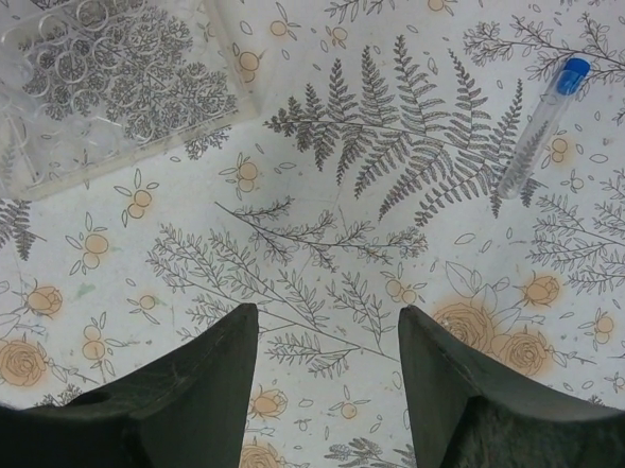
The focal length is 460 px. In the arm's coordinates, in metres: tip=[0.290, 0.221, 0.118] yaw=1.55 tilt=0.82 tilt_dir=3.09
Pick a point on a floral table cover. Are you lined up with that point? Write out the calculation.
Floral table cover: at (324, 214)
Spot straight below the gripper: (324, 280)
Gap right in the image ≈ 0.000 m
Gap up in the image ≈ 0.038 m
Image right, in the arm's axes = (cos(yaw), sin(yaw)) = (cos(1.55), sin(1.55)) = (0.021, 1.000)
Image up, in the arm's axes = (-sin(yaw), cos(yaw)) = (-1.000, 0.021)
Move = gap right × image right + gap up × image up = 0.000 × (0.021, 1.000) + 0.038 × (-1.000, 0.021) = (-0.038, 0.001) m
New position = tip + move = (0.290, 0.221) + (-0.038, 0.001) = (0.252, 0.222) m
Distance to move = √((-0.038)² + 0.001²) = 0.038 m
Lined up (within 0.02 m)? 0.038 ≥ 0.02, so no
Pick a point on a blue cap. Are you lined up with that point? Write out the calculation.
Blue cap: at (577, 66)
Spot straight below the gripper: (324, 280)
Gap right in the image ≈ 0.139 m
Gap up in the image ≈ 0.117 m
Image right, in the arm's axes = (cos(yaw), sin(yaw)) = (cos(1.55), sin(1.55)) = (0.021, 1.000)
Image up, in the arm's axes = (-sin(yaw), cos(yaw)) = (-1.000, 0.021)
Move = gap right × image right + gap up × image up = 0.139 × (0.021, 1.000) + 0.117 × (-1.000, 0.021) = (-0.114, 0.141) m
New position = tip + move = (0.290, 0.221) + (-0.114, 0.141) = (0.176, 0.362) m
Distance to move = √((-0.114)² + 0.141²) = 0.181 m
Lined up (within 0.02 m)? 0.181 ≥ 0.02, so no
